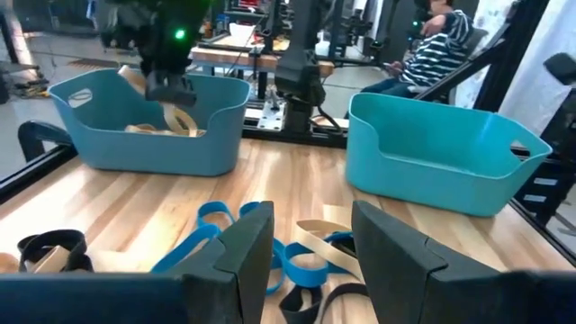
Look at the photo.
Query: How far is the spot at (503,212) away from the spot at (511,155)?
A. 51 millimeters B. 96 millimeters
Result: B
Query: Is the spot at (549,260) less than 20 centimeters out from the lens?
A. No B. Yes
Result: A
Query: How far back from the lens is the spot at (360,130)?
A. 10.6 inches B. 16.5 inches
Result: B
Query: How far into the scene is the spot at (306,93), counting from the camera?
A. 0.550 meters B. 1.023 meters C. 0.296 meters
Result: A
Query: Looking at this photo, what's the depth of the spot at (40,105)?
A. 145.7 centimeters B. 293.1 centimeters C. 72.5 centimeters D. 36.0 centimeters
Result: B
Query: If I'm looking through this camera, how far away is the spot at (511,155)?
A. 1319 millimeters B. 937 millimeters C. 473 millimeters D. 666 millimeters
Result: C
